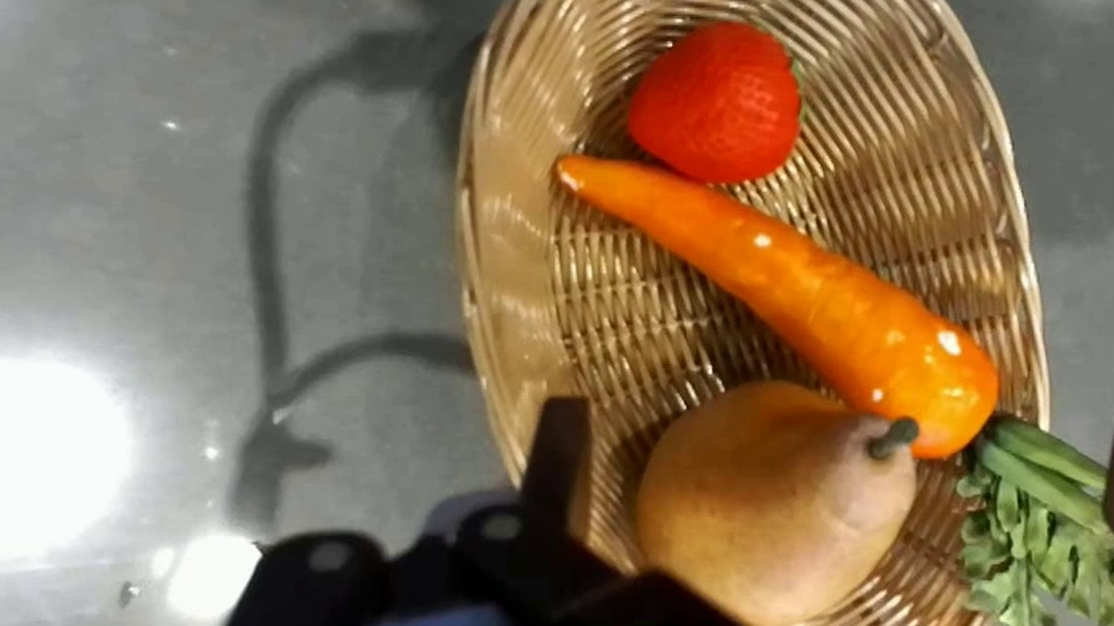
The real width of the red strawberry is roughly 4.6 centimetres.
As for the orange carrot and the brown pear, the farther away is the orange carrot.
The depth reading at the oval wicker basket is 25.2 centimetres.
